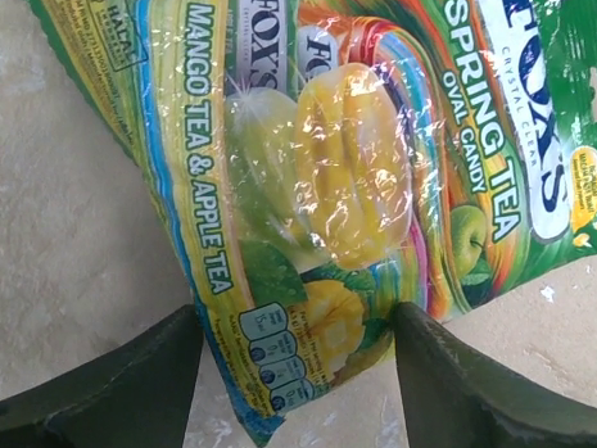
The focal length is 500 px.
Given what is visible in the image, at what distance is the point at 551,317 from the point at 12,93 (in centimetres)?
20.4

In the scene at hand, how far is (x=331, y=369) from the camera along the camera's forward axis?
0.450 feet

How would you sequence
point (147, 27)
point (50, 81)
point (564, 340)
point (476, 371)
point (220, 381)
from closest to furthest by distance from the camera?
point (476, 371), point (147, 27), point (50, 81), point (220, 381), point (564, 340)

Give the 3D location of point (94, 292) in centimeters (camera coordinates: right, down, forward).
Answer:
(-5.8, 1.9, 14.4)

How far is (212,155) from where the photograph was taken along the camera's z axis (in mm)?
119

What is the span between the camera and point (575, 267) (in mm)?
200

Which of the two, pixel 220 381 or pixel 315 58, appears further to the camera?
pixel 220 381

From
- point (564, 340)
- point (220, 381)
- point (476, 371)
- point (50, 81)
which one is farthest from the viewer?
point (564, 340)

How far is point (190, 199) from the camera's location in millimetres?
121

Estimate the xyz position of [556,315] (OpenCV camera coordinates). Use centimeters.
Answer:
(10.7, 3.8, 20.1)

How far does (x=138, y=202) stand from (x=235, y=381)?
0.06 m

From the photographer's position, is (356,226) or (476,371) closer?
(476,371)

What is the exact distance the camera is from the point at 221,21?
11.7 cm

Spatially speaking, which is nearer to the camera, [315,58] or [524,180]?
[315,58]

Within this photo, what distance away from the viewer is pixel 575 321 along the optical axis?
20.4cm

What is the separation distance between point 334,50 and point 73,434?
0.10 m

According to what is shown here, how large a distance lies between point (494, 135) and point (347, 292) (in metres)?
0.07

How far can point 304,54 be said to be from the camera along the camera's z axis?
121mm

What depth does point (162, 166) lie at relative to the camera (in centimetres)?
12.0

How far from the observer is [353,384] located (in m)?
0.17

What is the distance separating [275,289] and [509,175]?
0.263 feet

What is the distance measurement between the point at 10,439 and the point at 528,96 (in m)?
0.15

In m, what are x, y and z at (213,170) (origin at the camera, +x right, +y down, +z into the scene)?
(-0.020, -0.013, 0.120)
